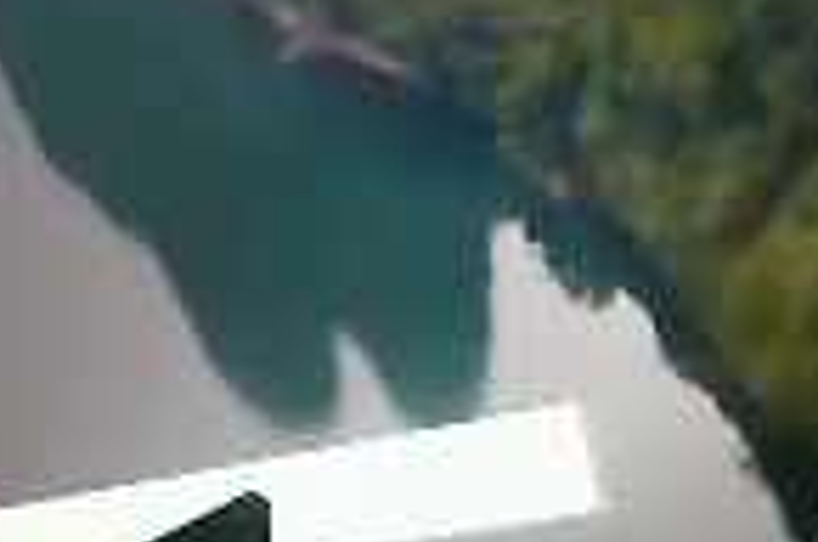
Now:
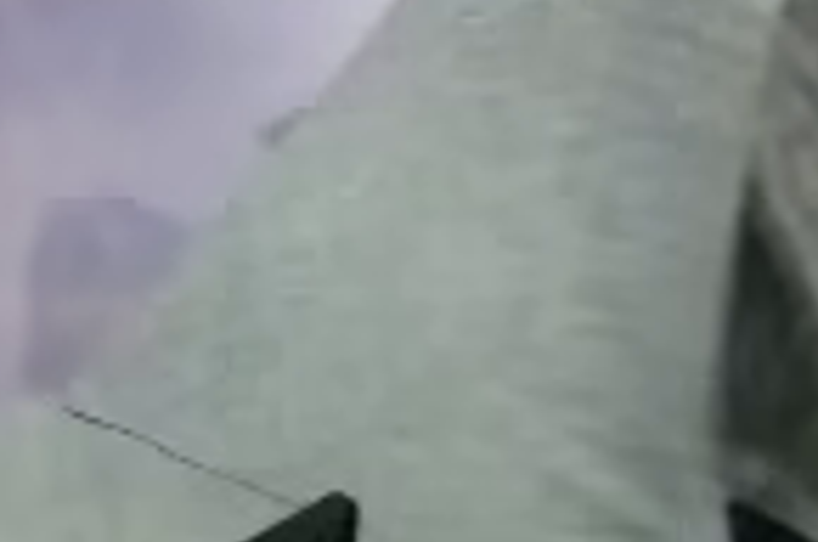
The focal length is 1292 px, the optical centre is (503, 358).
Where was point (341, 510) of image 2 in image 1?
on the gripper
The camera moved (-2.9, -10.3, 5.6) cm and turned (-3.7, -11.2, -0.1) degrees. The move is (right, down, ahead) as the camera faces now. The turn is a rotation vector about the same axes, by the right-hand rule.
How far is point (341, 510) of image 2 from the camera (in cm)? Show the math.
Match in image 1: it moves with the camera, so can't triangulate
Depth: about 15.9 cm
